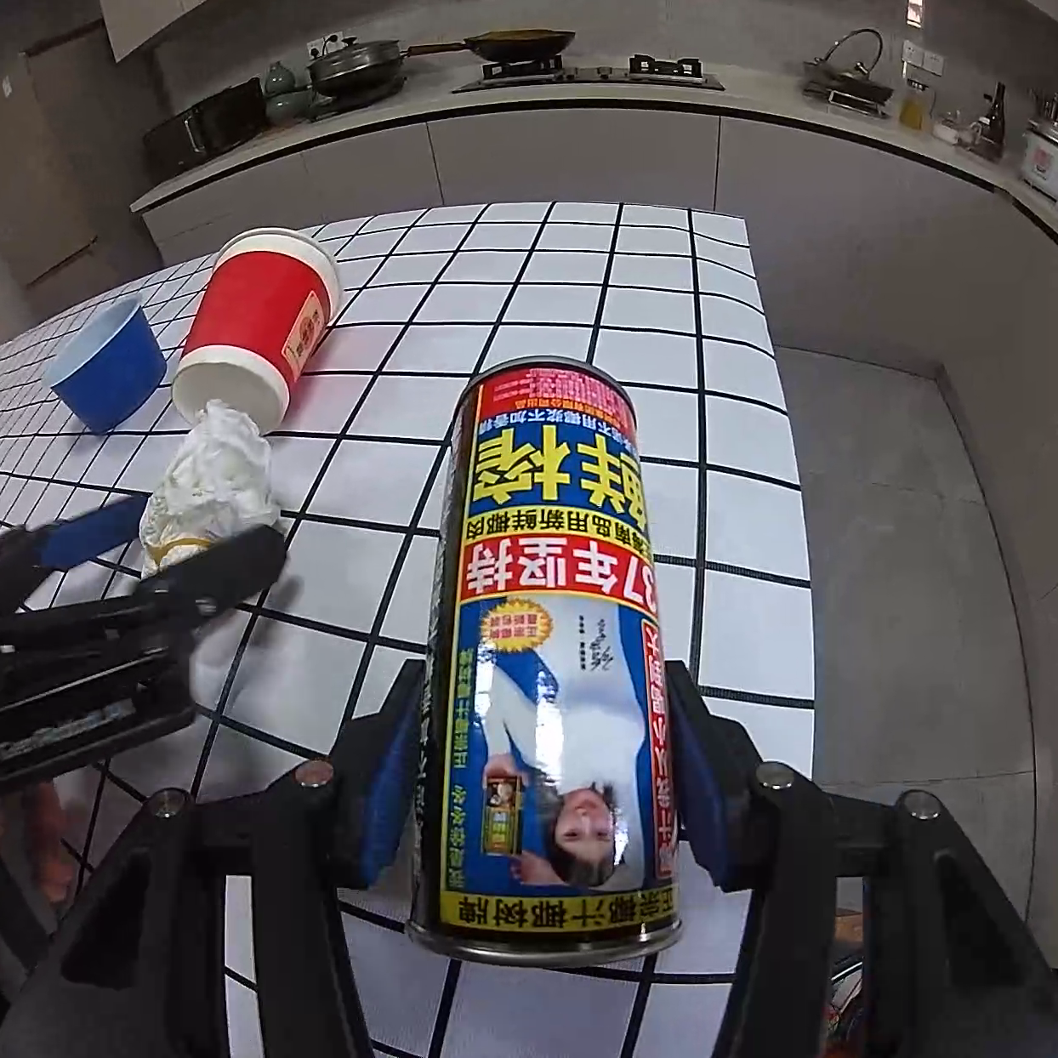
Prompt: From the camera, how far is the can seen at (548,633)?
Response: 91 millimetres

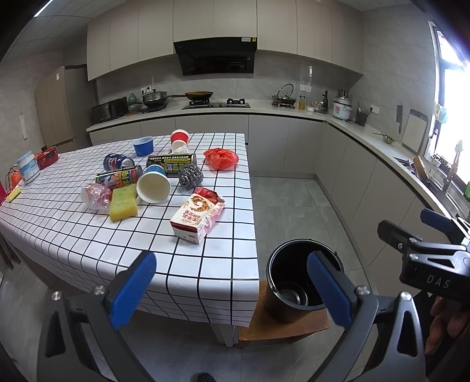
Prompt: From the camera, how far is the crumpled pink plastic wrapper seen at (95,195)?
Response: 326 millimetres

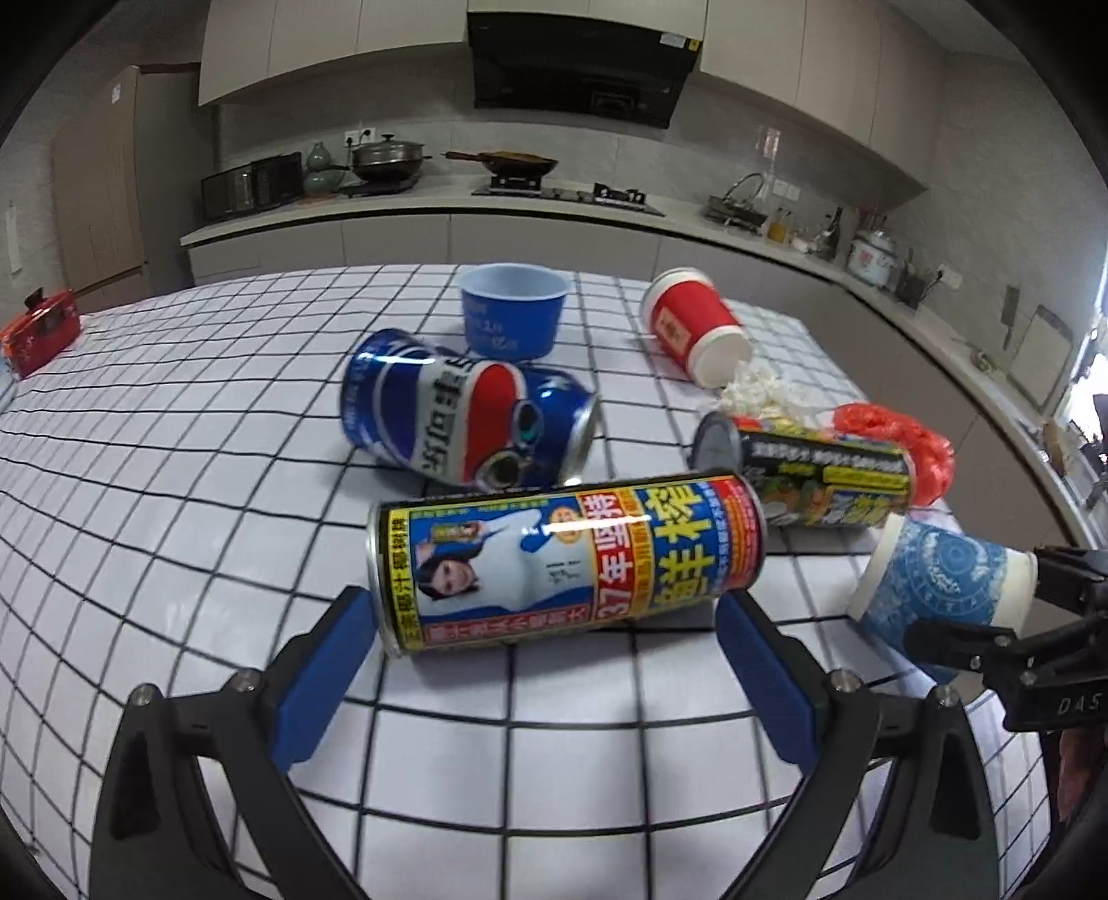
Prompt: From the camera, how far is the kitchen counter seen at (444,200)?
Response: 1286 millimetres

